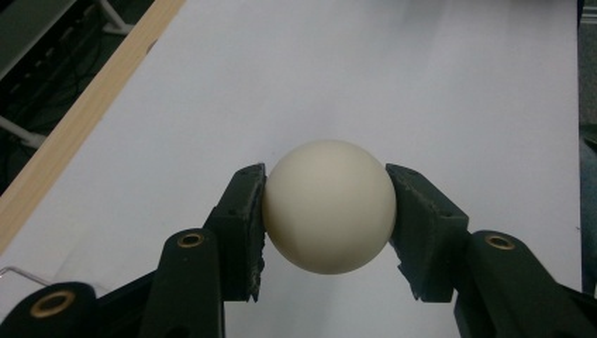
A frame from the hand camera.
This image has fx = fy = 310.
the ball near (328, 206)-to-white worktop near (393, 85) depth gap:
0.241 m.
the spot at pixel (372, 211)-to-spot at pixel (95, 264) depth gap:
0.212 m.
the spot at pixel (290, 217)-to-spot at pixel (417, 164) depth gap:
0.192 m.
the spot at pixel (447, 228)-to-spot at pixel (66, 100) depth gap:
1.479 m.
the spot at pixel (417, 164) to the white worktop near (393, 85) dist:
0.096 m.
the spot at pixel (434, 149) observed depth:
0.281 m.
